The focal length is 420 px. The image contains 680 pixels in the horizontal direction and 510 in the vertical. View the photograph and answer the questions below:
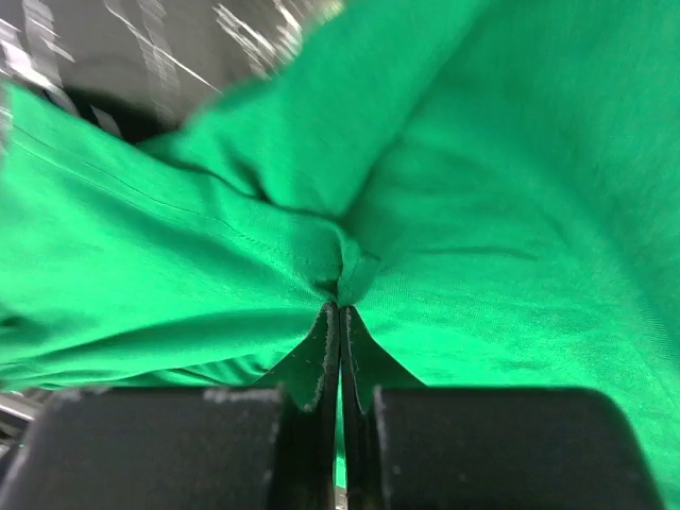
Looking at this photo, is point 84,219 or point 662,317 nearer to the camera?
point 662,317

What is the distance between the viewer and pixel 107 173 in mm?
146

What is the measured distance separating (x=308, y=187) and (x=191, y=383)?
5.95 inches

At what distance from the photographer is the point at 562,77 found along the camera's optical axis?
102 millimetres

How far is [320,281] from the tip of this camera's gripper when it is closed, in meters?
0.014

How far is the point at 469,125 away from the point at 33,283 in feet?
0.657

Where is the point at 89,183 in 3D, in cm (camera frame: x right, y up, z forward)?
(-9.2, 2.8, 14.9)

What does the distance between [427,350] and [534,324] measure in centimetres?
4.4

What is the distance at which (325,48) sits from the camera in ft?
0.312

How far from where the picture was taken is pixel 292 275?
5.92 inches

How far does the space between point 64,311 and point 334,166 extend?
0.165 metres

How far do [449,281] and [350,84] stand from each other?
8.0cm

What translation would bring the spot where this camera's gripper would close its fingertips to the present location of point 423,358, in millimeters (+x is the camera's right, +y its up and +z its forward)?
(36, -23, 29)

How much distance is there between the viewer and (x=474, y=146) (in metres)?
0.117

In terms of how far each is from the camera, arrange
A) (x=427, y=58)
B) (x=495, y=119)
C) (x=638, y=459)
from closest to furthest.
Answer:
1. (x=638, y=459)
2. (x=427, y=58)
3. (x=495, y=119)

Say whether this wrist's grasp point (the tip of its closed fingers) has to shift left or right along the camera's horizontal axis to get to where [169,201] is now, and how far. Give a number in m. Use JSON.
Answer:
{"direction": "left", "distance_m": 0.059}

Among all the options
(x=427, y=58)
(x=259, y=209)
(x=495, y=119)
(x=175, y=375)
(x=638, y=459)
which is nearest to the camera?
(x=638, y=459)

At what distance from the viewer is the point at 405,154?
124mm

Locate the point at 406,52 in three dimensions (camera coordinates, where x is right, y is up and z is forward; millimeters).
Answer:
(14, 45, 90)

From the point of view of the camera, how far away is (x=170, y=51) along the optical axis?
135 millimetres

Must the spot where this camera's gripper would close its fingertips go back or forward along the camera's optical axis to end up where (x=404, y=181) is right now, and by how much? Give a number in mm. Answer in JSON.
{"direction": "back", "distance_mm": 20}

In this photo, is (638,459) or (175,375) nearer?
(638,459)

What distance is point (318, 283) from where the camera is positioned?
0.499 ft

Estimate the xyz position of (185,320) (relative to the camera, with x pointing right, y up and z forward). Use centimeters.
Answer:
(-7.3, -2.8, 19.0)

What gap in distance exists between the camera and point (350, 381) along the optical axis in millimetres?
82

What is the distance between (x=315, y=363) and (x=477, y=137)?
2.97 inches

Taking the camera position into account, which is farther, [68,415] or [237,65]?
[237,65]
